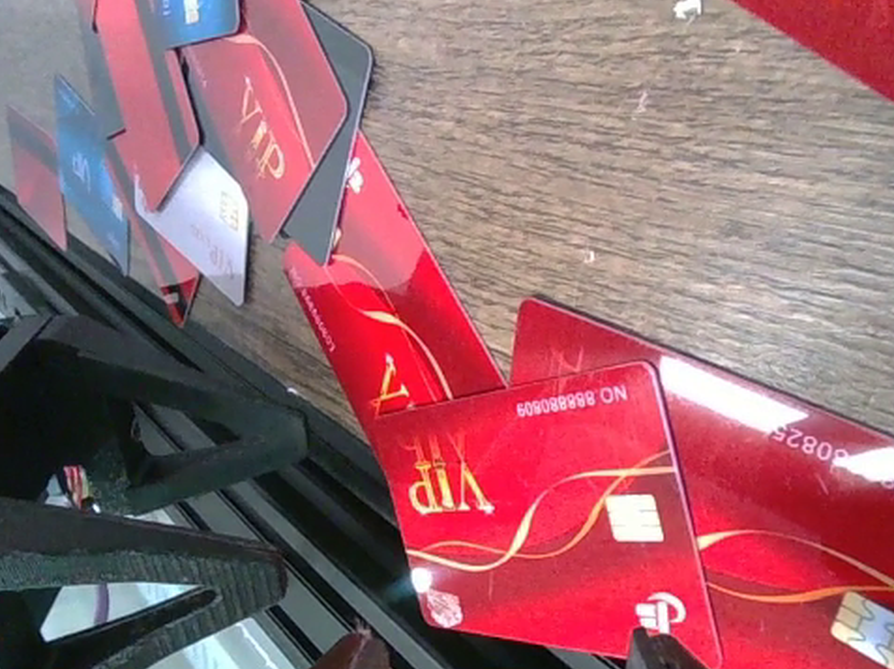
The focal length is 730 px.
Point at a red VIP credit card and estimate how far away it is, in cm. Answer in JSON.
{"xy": [538, 497], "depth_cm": 14.5}
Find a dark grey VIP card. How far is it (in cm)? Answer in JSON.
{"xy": [313, 220], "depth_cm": 18.5}
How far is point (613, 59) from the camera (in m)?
0.113
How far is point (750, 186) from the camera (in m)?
0.101
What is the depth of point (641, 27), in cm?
10.8
